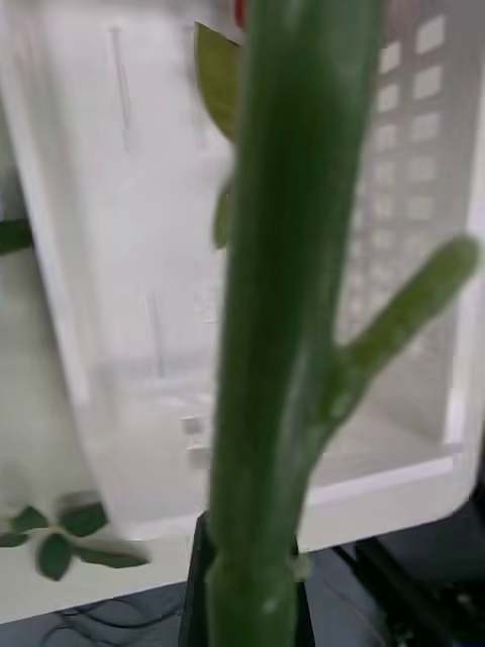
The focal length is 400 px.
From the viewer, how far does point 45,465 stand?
34.5 cm

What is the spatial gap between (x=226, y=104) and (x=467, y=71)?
5.87 inches

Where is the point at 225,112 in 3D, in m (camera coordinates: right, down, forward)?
(-0.008, -0.151, 0.281)

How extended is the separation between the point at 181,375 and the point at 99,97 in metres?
0.22

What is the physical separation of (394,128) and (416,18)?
2.45 inches

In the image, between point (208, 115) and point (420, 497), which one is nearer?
point (208, 115)

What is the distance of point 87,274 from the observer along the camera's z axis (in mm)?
302

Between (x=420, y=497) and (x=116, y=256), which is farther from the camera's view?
(x=420, y=497)

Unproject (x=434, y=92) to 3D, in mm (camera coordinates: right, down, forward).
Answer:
(121, -143, 241)

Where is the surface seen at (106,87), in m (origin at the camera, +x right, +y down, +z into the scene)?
(-0.089, -0.162, 0.268)

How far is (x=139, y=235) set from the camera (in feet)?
0.99

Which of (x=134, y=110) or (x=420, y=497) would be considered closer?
(x=134, y=110)

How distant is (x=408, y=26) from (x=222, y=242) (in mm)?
186

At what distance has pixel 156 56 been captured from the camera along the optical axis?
0.878ft

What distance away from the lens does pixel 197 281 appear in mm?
320

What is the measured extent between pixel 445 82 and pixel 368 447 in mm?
249

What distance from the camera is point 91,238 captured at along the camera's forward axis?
0.29m

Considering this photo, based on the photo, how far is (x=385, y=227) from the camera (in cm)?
30.7

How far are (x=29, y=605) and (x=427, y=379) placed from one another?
1.405 feet

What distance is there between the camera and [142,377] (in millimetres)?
334

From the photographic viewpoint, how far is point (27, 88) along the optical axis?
257mm
